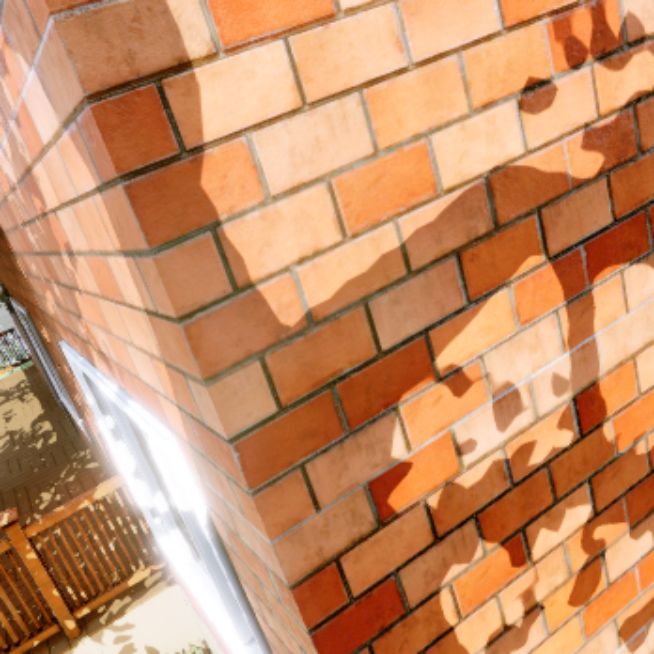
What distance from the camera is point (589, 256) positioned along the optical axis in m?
1.60

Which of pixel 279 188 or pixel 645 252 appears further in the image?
pixel 645 252

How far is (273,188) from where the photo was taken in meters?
1.11

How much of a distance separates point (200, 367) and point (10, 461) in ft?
25.9

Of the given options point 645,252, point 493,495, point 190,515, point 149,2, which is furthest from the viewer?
point 190,515

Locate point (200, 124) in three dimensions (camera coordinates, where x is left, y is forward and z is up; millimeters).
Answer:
(221, 1023, 340)

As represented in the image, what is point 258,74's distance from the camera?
3.52 feet

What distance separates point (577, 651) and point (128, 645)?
3527 mm

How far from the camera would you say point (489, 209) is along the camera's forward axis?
140cm

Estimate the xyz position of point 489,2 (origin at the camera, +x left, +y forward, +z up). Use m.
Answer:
(-0.31, 1.33, 0.65)

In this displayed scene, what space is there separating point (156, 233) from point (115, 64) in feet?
0.87

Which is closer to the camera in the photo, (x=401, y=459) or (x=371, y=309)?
(x=371, y=309)

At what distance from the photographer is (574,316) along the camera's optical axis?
1596 mm

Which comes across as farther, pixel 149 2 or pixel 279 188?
pixel 279 188

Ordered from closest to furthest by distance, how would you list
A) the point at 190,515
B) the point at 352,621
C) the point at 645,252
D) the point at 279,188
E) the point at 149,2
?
the point at 149,2 < the point at 279,188 < the point at 352,621 < the point at 645,252 < the point at 190,515

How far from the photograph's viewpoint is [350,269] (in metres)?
1.22

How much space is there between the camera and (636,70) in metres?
1.60

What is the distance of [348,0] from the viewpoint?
115 centimetres

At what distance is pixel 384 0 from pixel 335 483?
942 mm

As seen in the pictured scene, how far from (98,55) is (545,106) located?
0.98 meters

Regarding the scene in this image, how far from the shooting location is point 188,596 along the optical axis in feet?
12.6

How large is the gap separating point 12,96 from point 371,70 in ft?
2.82

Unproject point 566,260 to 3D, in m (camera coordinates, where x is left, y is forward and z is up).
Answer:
(-0.56, 1.56, 0.15)
